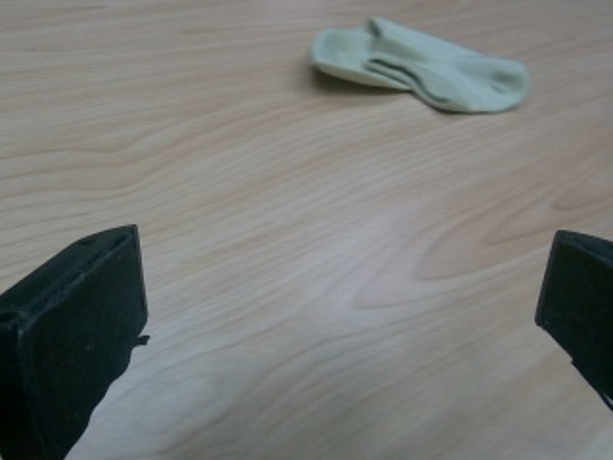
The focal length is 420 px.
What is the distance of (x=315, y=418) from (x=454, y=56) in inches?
9.60

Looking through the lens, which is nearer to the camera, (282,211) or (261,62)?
(282,211)

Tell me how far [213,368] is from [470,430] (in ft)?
0.259

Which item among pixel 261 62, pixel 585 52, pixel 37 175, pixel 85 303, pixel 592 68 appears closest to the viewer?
pixel 85 303

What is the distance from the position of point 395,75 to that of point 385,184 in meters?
0.096

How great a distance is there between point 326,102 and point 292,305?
13.6 centimetres

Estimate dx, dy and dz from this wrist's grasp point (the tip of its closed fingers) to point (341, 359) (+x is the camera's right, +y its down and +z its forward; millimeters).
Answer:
(3, 34, 20)

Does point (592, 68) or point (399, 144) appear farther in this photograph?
point (592, 68)

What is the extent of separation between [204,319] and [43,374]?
0.263ft

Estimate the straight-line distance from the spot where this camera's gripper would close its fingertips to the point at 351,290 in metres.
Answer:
0.042

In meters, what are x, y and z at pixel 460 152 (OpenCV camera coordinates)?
(0.081, -0.041, 0.218)

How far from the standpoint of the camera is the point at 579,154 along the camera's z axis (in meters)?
0.231

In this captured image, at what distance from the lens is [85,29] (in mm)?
267

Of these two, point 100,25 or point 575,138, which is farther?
point 100,25

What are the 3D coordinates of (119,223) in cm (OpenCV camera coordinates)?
(-7.2, -0.3, 16.0)

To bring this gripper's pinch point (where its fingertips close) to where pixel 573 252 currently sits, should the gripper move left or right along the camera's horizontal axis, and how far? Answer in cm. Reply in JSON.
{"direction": "right", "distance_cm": 4.4}

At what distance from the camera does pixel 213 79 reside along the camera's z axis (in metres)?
0.240

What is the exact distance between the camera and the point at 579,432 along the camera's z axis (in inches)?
4.97

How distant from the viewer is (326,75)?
258 mm

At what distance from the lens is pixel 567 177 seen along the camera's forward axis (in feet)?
0.704

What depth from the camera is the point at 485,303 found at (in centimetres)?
15.5

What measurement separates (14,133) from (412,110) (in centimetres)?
20.5

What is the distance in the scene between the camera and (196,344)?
5.18 inches

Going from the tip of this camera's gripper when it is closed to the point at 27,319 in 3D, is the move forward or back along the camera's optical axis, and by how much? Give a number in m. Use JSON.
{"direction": "back", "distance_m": 0.058}

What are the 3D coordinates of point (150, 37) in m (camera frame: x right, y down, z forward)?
(-0.102, -0.126, 0.269)

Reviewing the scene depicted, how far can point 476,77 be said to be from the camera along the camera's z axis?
10.41 inches

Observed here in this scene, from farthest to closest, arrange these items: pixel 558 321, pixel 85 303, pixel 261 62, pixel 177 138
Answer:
pixel 261 62
pixel 177 138
pixel 558 321
pixel 85 303
